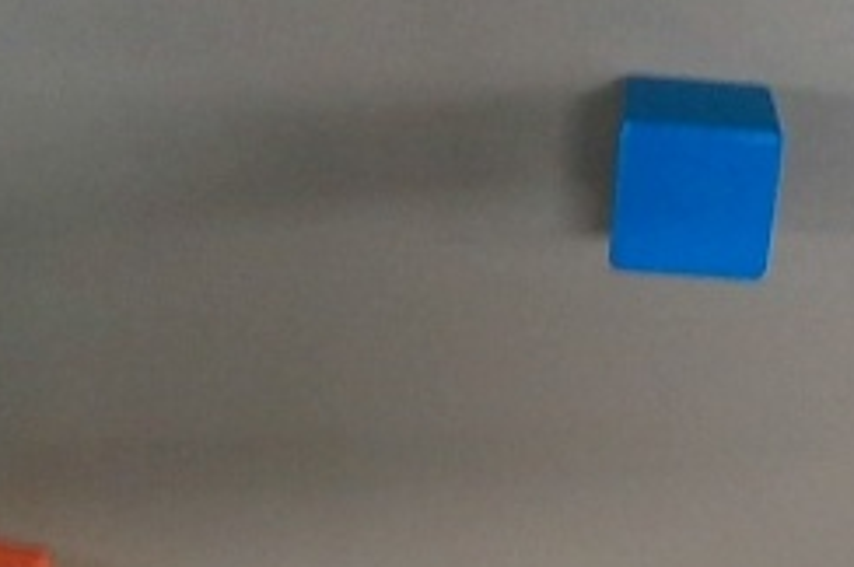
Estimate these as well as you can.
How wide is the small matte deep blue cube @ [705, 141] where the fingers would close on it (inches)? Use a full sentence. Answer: Edge to edge, the small matte deep blue cube @ [705, 141] spans 1.9 in.
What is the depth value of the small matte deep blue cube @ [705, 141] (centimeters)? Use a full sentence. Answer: The small matte deep blue cube @ [705, 141] lies at roughly 41.4 cm from the camera.
